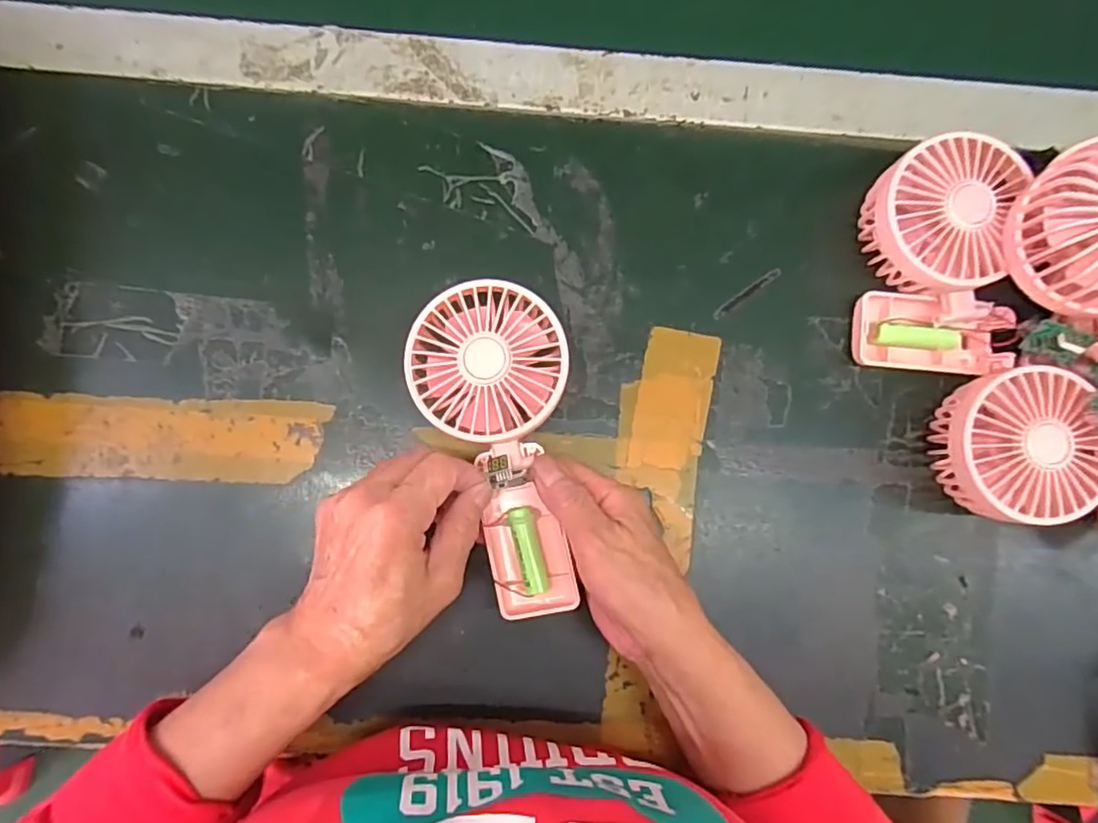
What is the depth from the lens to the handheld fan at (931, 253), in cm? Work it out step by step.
Edges: (946, 132), (946, 373)
Actual size parallel to the image plane: about 14.3 cm
Apparent size = 373 - 132 = 241 px
Focal length: about 610 px
Distance from the camera = focal length * actual size / apparent size = 610 * 14.3 / 241 = 36.2 cm
